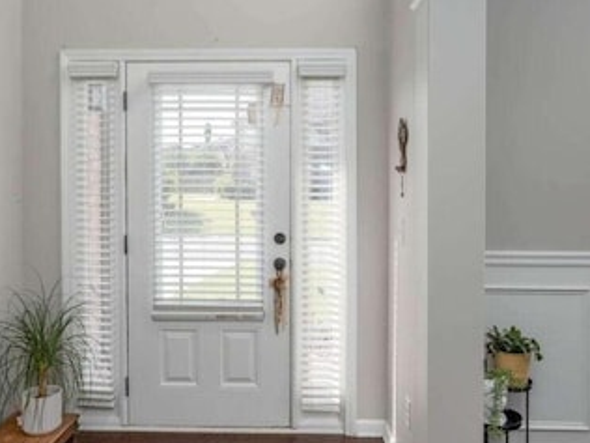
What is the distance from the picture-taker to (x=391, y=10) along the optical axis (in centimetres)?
312

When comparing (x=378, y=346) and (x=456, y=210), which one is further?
(x=378, y=346)

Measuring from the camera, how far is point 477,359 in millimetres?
2144

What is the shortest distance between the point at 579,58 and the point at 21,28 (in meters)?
2.99

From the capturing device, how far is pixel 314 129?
327 centimetres

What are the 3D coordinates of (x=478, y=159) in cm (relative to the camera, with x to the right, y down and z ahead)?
(65, -22, 207)

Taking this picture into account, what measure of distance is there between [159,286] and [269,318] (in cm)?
65

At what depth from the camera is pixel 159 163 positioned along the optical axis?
3263 mm

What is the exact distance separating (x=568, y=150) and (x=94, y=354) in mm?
2774

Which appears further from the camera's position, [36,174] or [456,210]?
[36,174]

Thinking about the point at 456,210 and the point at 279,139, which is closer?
the point at 456,210

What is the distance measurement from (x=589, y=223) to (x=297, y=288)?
154 cm

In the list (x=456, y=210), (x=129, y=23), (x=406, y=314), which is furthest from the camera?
(x=129, y=23)

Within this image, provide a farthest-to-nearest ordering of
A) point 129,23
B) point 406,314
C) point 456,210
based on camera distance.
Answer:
point 129,23 > point 406,314 > point 456,210

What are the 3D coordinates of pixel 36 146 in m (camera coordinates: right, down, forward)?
(-1.47, -0.43, 3.26)

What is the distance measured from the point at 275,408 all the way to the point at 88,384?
107cm

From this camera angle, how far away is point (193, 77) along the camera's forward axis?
319 centimetres

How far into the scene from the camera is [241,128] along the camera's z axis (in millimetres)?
3241

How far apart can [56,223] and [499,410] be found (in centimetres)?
247

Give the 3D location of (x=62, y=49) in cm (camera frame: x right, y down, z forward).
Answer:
(-132, -98, 321)

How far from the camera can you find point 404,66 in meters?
2.71

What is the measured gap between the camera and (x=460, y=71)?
80.2 inches

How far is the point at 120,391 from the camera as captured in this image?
3345 millimetres
